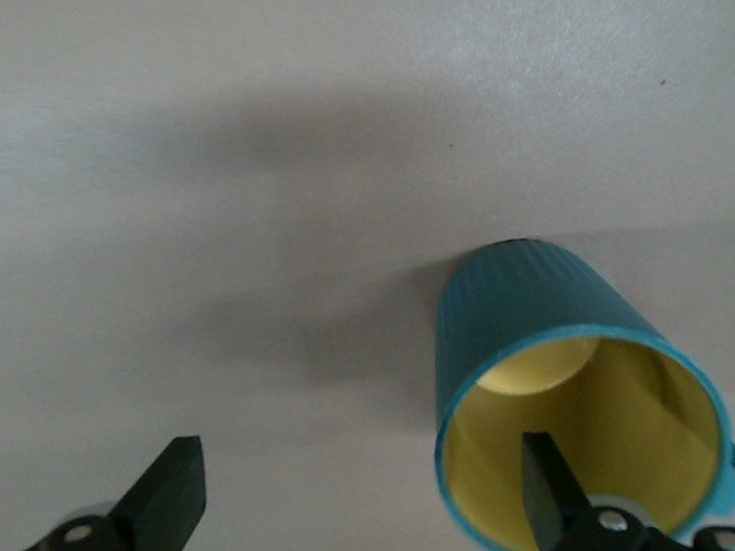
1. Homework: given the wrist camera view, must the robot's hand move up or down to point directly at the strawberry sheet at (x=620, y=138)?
I'd need a view that shows the strawberry sheet, and this one doesn't.
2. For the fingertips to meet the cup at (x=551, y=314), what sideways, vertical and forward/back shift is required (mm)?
Move the gripper 55 mm right, 40 mm up and 2 mm back.
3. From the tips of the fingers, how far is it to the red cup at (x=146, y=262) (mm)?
I can't find the red cup in this picture.
